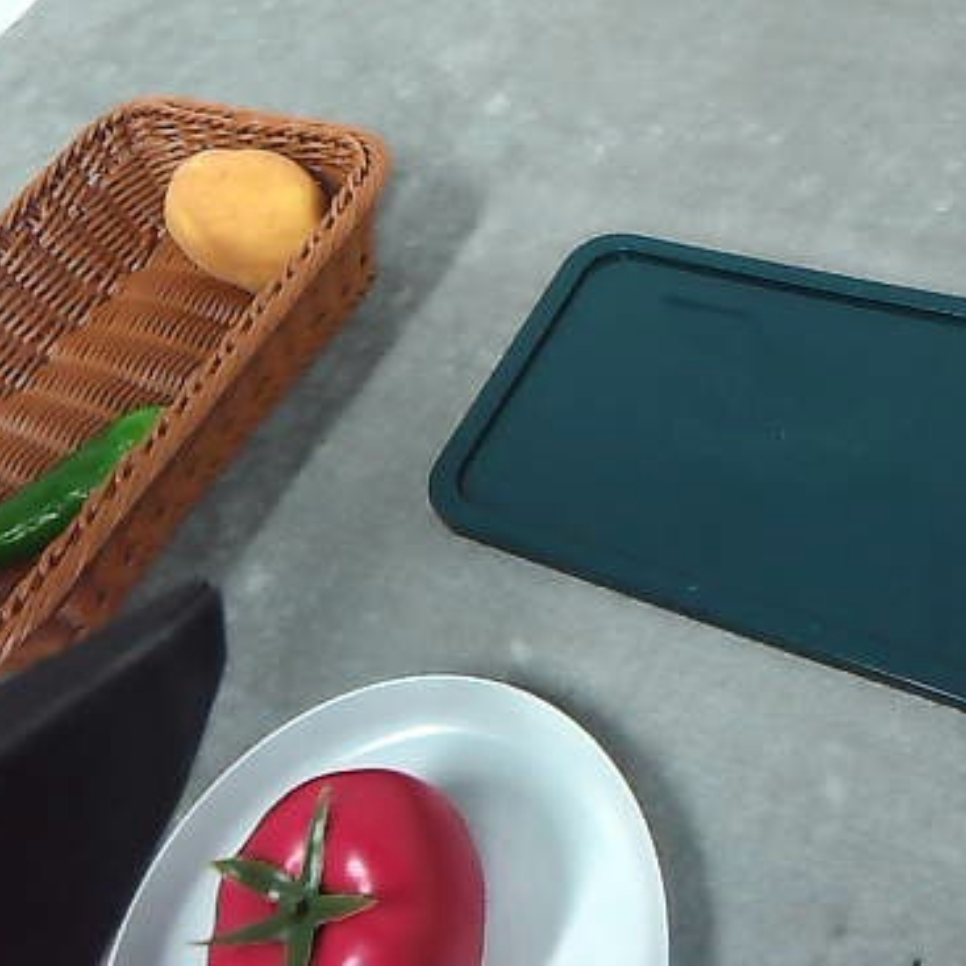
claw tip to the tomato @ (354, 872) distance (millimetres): 261
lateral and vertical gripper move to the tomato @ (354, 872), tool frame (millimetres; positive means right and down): [-86, 192]
